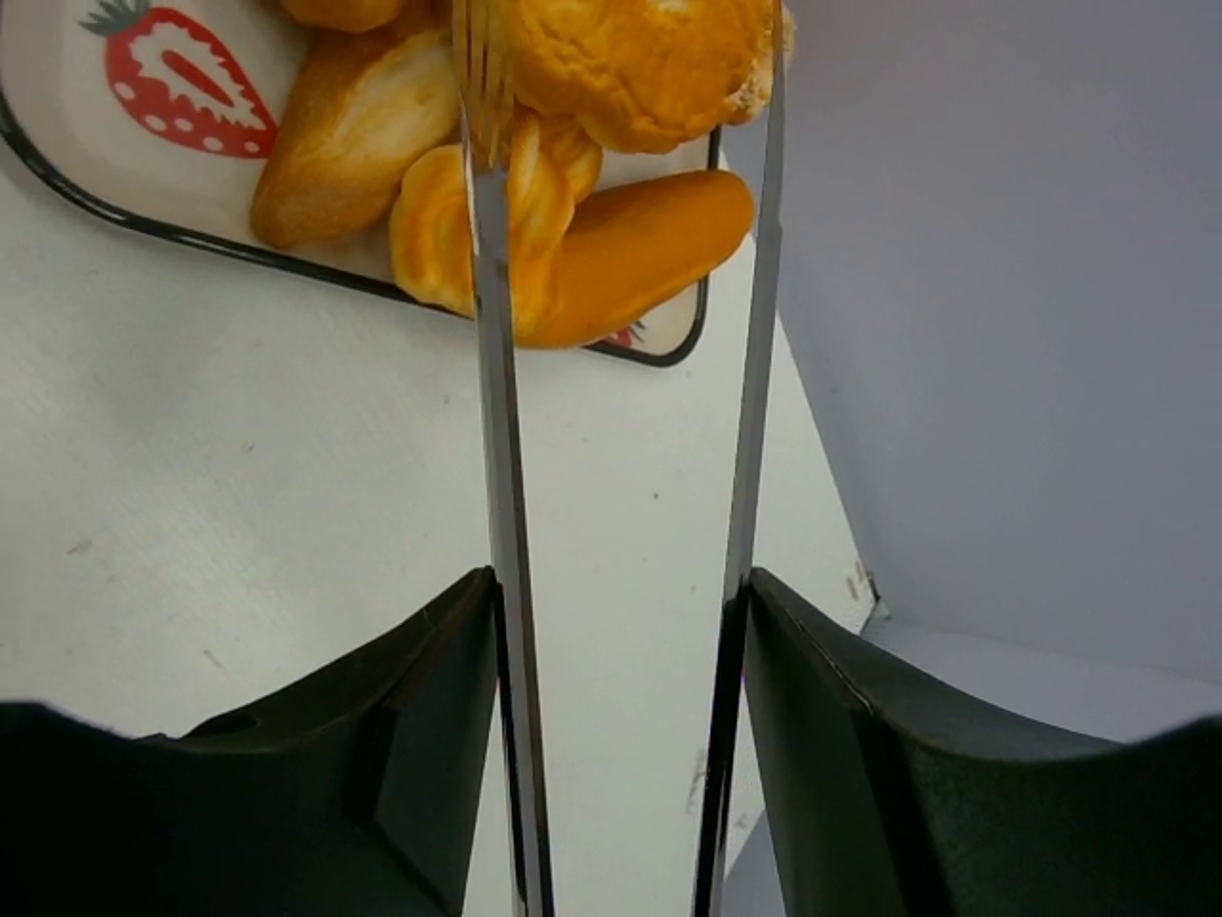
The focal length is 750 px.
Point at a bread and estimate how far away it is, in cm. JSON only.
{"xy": [375, 94], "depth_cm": 27.2}
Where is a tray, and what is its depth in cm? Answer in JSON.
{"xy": [163, 170], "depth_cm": 26.3}
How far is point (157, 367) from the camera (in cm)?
26.8
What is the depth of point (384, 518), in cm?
33.7
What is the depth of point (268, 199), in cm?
26.8
